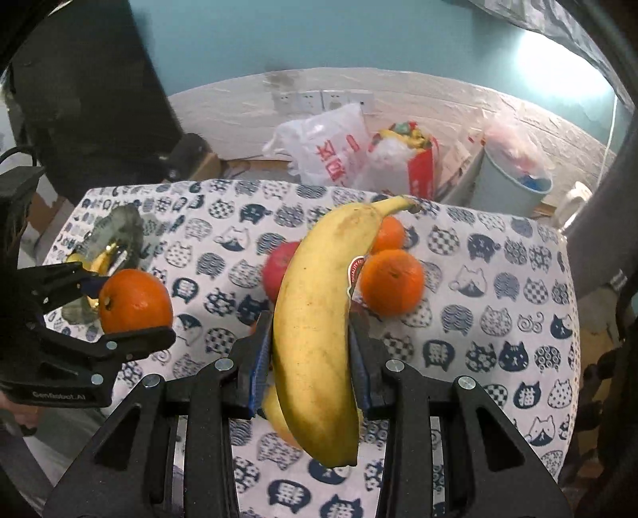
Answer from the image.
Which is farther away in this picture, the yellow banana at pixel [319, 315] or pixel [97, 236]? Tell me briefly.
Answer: Farther: pixel [97, 236]
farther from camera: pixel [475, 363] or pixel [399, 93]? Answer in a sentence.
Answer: That's pixel [399, 93].
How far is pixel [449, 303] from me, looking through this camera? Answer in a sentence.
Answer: Its depth is about 23.7 centimetres.
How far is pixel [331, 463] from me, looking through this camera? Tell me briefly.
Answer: Roughly 7.9 centimetres.
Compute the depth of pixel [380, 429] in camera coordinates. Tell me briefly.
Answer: Depth: 18.1 centimetres.
